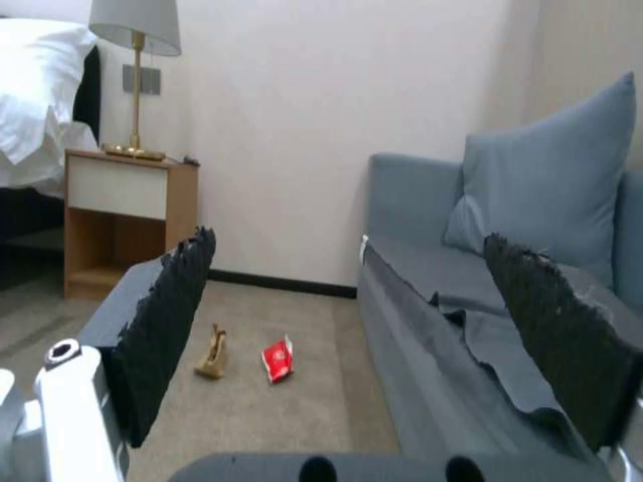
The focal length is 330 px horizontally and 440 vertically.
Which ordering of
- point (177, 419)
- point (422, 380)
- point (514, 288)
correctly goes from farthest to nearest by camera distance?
point (177, 419)
point (422, 380)
point (514, 288)

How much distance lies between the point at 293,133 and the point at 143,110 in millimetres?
731

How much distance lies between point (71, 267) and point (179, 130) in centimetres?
64.9

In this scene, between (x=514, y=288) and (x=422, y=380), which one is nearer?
(x=514, y=288)

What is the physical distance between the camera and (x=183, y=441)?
0.72 metres

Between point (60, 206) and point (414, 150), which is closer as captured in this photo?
point (60, 206)

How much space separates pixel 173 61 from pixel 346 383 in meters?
1.37

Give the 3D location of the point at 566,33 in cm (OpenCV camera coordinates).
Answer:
(104.3, -66.9, 136.6)

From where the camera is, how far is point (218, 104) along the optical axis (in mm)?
1580

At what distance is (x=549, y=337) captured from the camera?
0.09m

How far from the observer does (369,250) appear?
1.23 metres

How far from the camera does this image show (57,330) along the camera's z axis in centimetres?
103.6

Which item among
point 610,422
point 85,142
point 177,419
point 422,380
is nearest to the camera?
point 610,422

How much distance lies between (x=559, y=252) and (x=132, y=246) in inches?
67.69

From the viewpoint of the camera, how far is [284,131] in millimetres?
1604

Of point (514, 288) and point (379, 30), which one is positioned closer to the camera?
point (514, 288)

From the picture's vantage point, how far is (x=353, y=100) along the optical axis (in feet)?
5.24

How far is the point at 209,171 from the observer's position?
1.61m

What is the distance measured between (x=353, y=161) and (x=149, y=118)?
3.331 ft

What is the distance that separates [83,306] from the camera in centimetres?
120.5

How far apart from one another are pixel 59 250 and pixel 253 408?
4.593 ft

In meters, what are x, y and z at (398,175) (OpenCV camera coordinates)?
(0.351, -0.233, 1.488)

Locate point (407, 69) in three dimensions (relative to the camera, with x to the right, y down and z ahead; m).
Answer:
(0.422, -0.636, 1.585)
